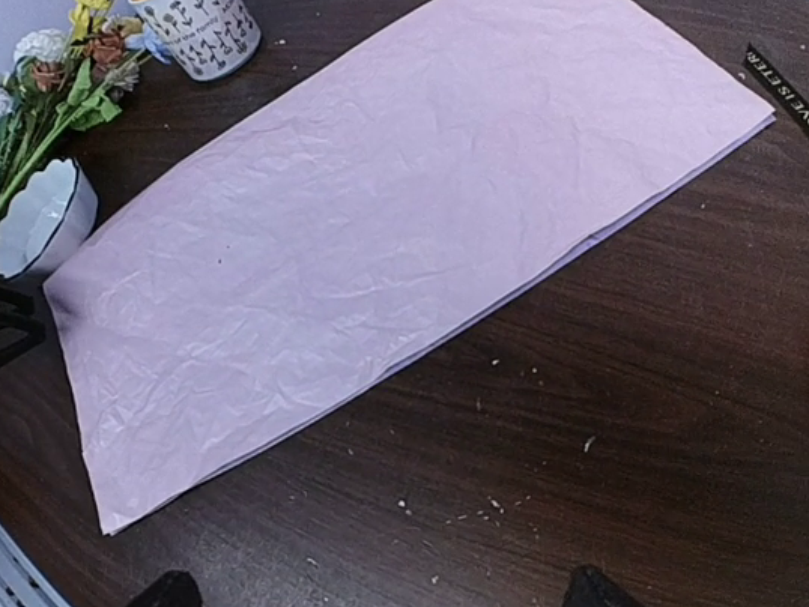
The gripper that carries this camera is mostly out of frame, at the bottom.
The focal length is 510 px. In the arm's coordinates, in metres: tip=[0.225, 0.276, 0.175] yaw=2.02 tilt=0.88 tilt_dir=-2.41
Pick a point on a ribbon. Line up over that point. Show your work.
Ribbon: at (790, 110)
Going straight down, the gripper lands at: (484, 562)
Error right in the picture ~ 0.260 m
Error up in the picture ~ 0.254 m
Picture right, in the arm's axes = (cos(yaw), sin(yaw)) = (cos(2.02), sin(2.02)) = (-0.434, 0.901)
Picture up, in the arm's axes = (-sin(yaw), cos(yaw)) = (-0.901, -0.434)
Move = error right * picture right + error up * picture up = 0.260 * (-0.434, 0.901) + 0.254 * (-0.901, -0.434) = (-0.342, 0.124) m
Target = tip + move = (0.225, 0.276) + (-0.342, 0.124) = (-0.117, 0.400) m
Length of the move = sqrt((-0.342)**2 + 0.124**2) = 0.364 m
Lined up already (within 0.02 m)? 0.364 >= 0.02, so no
